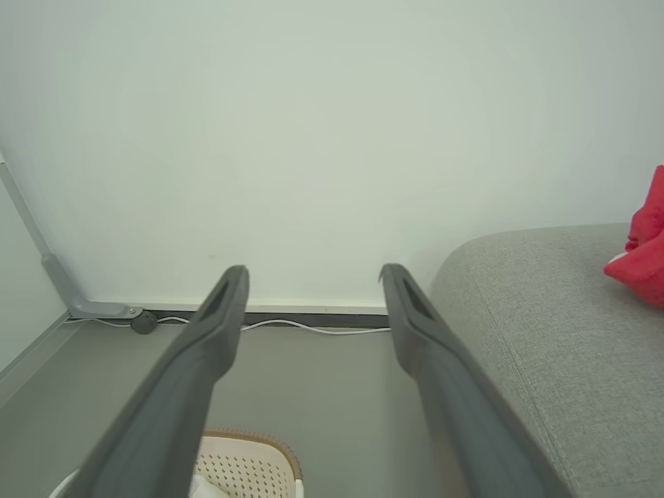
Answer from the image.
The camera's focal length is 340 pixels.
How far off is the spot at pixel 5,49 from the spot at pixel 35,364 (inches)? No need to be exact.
24 in

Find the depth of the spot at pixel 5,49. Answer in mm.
512 mm

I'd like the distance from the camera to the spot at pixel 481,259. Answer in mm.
413 mm

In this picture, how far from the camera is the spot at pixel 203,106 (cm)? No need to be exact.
55 cm

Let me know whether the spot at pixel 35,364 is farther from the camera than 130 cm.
no

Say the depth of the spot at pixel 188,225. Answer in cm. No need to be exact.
66 cm

